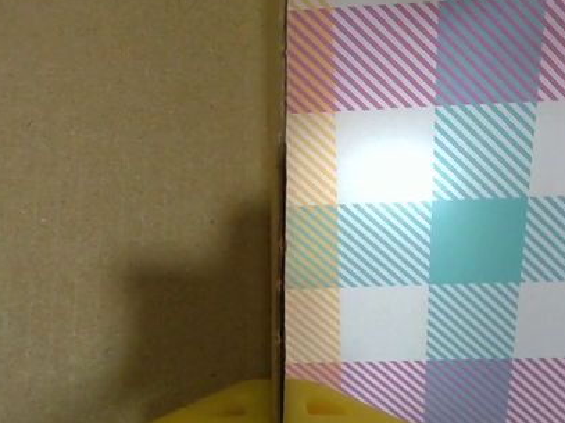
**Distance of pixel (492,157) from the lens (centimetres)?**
49.7 centimeters

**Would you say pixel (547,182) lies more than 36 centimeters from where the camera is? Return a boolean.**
true

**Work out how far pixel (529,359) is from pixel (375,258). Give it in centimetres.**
20.0 centimeters

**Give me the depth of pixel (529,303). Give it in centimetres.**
54.7 centimeters

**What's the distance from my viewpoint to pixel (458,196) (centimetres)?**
51.0 centimeters

